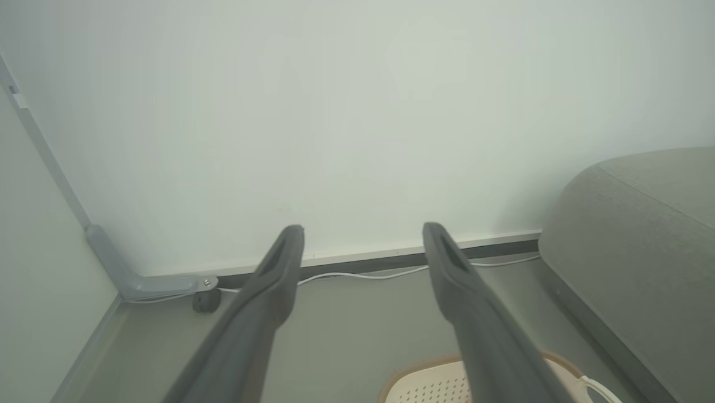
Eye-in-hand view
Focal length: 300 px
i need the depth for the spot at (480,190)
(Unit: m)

0.74 metres

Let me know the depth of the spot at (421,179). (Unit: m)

0.70 metres

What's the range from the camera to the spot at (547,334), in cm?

63 centimetres

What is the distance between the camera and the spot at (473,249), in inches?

33 inches

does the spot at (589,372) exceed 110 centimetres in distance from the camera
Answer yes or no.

no

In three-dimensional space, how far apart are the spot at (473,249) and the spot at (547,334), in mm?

274 millimetres

